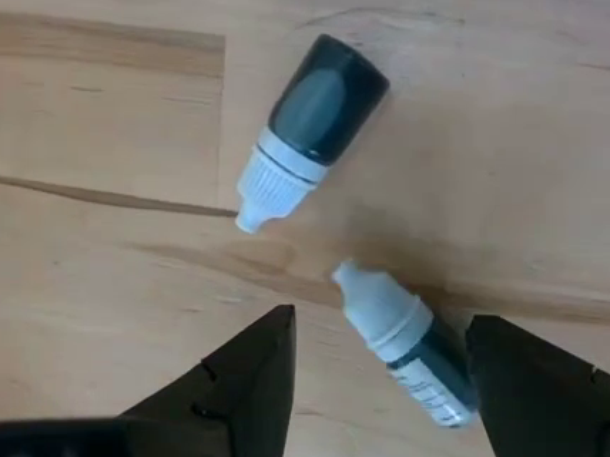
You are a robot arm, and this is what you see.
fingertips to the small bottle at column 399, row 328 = 0.4 cm
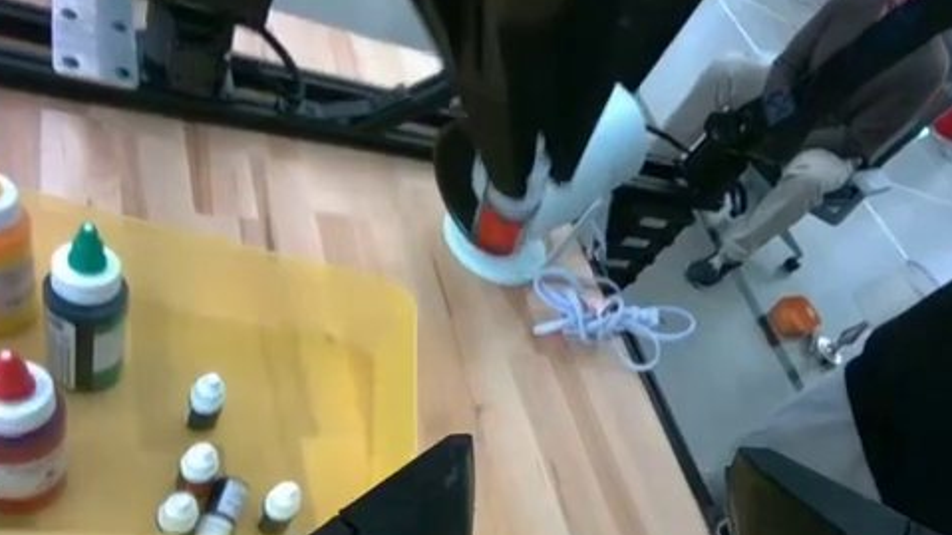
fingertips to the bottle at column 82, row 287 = 29.8 cm
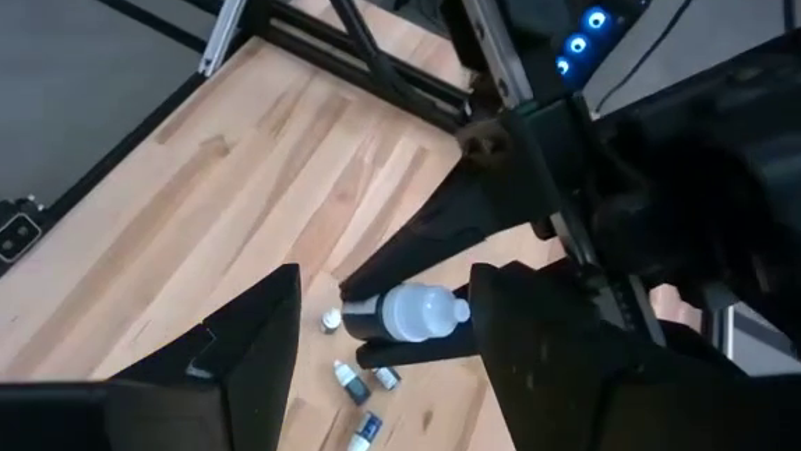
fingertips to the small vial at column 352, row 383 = 37.1 cm
